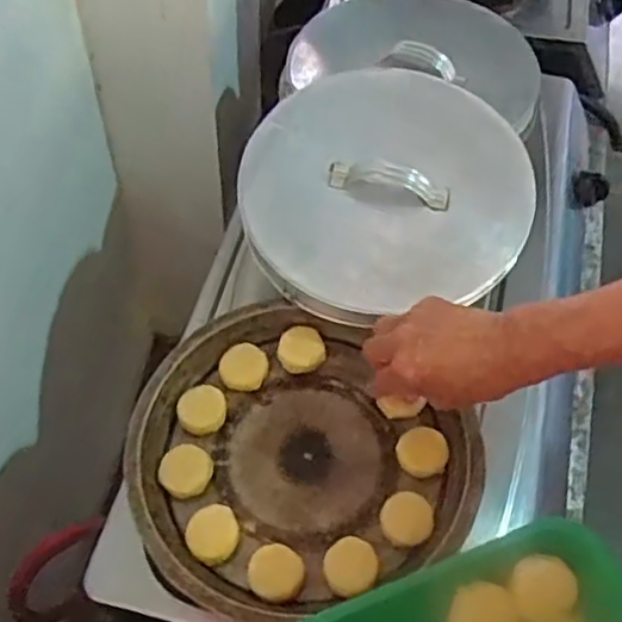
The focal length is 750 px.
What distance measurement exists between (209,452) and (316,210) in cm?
22.2

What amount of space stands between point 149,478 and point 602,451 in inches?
37.63

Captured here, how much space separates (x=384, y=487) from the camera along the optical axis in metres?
0.581

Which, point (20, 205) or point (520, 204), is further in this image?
point (20, 205)

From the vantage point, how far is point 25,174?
108.4 cm

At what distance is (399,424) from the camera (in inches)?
23.80

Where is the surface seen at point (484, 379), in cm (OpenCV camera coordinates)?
(11.5, 4.6, 49.7)

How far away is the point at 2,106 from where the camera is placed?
3.413 ft

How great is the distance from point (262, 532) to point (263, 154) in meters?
0.324

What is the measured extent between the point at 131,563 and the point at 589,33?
2.813ft

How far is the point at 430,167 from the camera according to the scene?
25.87 inches

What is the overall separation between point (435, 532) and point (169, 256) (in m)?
0.701

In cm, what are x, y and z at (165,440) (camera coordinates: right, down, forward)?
(-11.5, 10.2, 59.3)

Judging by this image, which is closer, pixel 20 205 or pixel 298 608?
pixel 298 608

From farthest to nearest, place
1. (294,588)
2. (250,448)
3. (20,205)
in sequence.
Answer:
(20,205), (250,448), (294,588)

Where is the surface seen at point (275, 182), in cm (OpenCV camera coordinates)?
(-3.1, -11.2, 66.0)

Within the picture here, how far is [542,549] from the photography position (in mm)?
444

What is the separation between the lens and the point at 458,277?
2.023 feet

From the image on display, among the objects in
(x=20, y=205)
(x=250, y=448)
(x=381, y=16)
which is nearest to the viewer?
(x=250, y=448)

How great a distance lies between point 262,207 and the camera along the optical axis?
0.645 meters

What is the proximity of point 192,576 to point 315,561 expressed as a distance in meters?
0.089

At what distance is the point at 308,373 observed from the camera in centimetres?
63.7

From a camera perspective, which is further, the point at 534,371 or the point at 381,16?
the point at 381,16
